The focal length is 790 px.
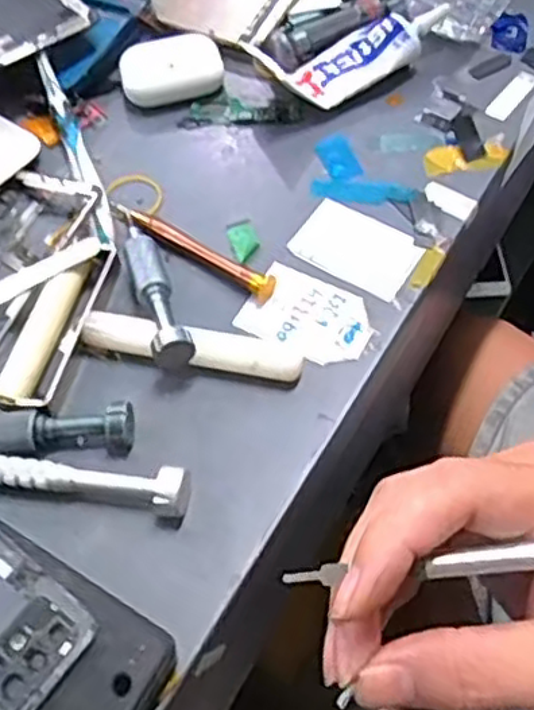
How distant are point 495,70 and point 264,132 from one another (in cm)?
14.5

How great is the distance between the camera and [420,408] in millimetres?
658

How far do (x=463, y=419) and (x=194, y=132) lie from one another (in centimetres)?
34.5

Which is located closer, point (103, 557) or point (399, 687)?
point (399, 687)

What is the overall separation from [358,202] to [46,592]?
227 mm

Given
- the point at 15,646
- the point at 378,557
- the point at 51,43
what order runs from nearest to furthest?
the point at 378,557 → the point at 15,646 → the point at 51,43

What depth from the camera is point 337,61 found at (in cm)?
43.9

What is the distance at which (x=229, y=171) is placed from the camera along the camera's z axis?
42.0cm

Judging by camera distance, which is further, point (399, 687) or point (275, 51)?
point (275, 51)

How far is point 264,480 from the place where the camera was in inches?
13.09

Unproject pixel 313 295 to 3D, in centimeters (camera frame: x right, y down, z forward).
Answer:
(2.2, -3.0, 37.5)

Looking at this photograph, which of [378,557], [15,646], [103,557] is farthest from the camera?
[103,557]

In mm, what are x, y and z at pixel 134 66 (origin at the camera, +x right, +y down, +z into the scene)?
(-78, -169, 441)

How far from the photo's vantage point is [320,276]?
380 millimetres

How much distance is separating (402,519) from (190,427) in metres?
0.124

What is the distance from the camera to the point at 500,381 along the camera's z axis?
0.636 meters

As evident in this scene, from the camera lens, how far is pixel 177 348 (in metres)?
0.336

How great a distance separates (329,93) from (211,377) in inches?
7.38

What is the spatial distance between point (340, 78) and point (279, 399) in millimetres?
200

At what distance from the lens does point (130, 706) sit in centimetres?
28.2

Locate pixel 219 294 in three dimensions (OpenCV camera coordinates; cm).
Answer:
(-2.3, -3.1, 38.0)

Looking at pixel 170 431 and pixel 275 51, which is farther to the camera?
pixel 275 51

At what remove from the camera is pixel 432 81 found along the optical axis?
447 millimetres
